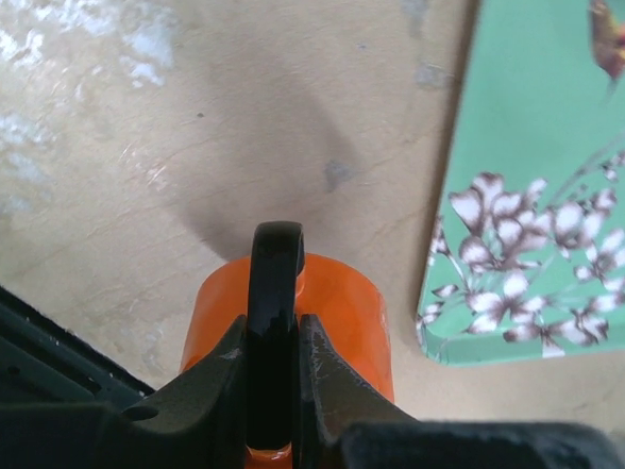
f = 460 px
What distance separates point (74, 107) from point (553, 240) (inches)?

11.4

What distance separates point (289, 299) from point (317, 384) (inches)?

1.6

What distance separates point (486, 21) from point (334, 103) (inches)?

3.3

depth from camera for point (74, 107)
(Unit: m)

0.209

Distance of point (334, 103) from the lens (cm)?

23.2

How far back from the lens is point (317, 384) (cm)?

9.0

